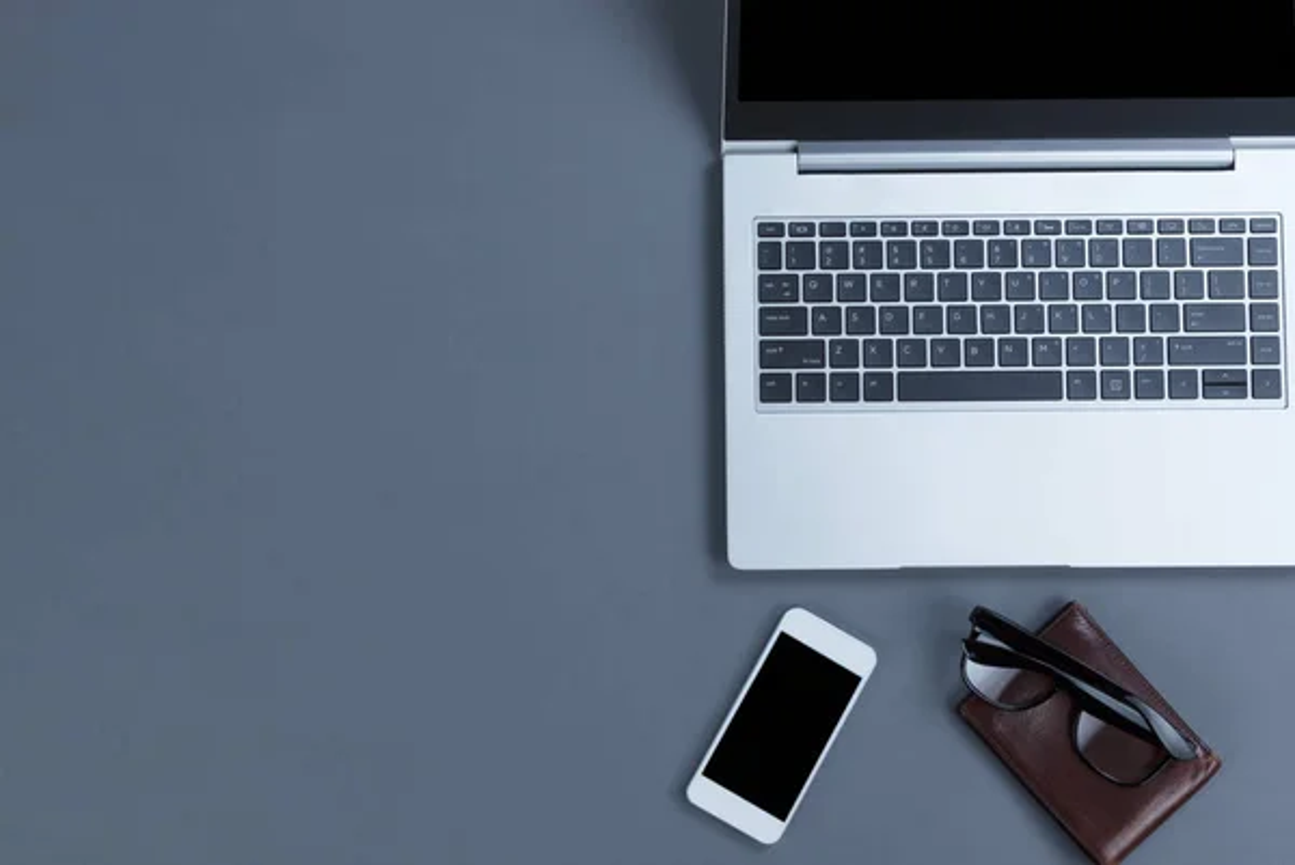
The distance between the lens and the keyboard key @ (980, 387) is 99.9 cm.
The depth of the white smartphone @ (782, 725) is 101.1 cm.
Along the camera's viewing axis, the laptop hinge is 101.0 cm out.
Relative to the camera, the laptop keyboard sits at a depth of 100.3 cm.
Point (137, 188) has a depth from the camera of 106.0 cm.
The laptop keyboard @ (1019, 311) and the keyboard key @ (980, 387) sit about 4.8 cm from each other.
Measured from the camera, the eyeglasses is 99.0 cm away.
